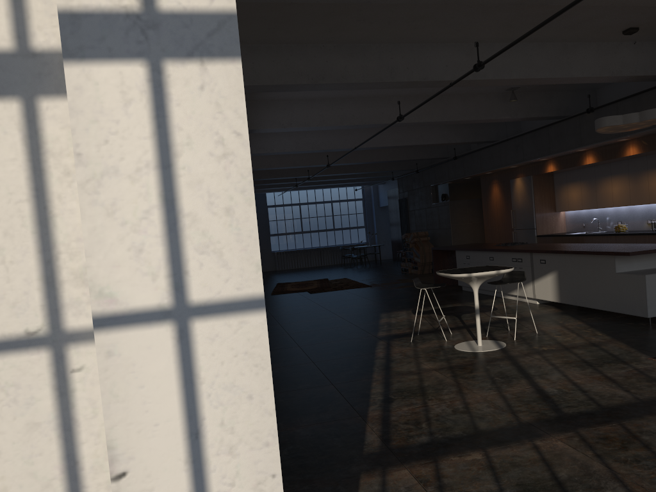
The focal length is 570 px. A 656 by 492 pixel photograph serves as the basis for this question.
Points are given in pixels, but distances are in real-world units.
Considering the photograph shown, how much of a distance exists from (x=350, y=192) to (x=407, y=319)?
18061mm

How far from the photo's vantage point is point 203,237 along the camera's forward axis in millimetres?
1387

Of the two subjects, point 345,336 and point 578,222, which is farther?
point 578,222

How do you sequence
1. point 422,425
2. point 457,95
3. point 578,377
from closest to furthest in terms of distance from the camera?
point 422,425 < point 578,377 < point 457,95

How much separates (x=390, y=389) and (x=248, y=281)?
14.0ft

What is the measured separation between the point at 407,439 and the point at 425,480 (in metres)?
0.69

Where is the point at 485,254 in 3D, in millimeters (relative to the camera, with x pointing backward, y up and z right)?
(-11325, 75, 2657)

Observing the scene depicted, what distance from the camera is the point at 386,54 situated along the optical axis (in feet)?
24.6

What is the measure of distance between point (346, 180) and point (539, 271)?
14.4 meters

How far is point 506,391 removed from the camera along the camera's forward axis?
5.08 meters

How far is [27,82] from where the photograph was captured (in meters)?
1.40

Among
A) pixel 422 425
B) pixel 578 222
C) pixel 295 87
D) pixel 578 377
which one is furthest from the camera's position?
pixel 578 222

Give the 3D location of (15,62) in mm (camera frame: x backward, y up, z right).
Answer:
(-1395, 482, -828)

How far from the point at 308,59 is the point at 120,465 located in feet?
21.7

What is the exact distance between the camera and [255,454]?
1.43 metres

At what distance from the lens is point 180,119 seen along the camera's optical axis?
137 cm

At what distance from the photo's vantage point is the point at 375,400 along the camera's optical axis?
518 centimetres

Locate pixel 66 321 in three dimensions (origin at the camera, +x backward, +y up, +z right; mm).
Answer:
(-1440, -161, -725)

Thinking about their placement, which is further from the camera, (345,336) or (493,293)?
(493,293)

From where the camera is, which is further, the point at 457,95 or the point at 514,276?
the point at 457,95

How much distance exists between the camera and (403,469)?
3.65m

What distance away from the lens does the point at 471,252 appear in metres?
11.9

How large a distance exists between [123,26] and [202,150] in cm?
33
